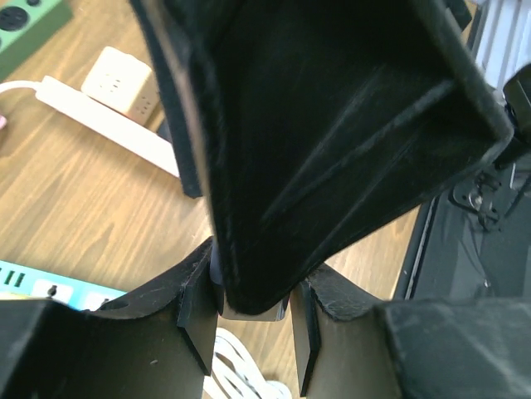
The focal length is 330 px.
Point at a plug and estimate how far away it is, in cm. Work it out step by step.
Pixel: (120, 82)
Opposite edges: (112, 108), (138, 60)
Apparent size = sqrt((138 - 112)^2 + (108 - 60)^2) = 55 px
Actual size: about 5.8 cm
Depth = focal length * actual size / apparent size = 330 * 5.8 / 55 = 34.8 cm
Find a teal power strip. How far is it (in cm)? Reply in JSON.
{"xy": [28, 21], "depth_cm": 38.4}
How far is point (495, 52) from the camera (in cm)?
49.6
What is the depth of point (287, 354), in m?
0.329
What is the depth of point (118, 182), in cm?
36.4
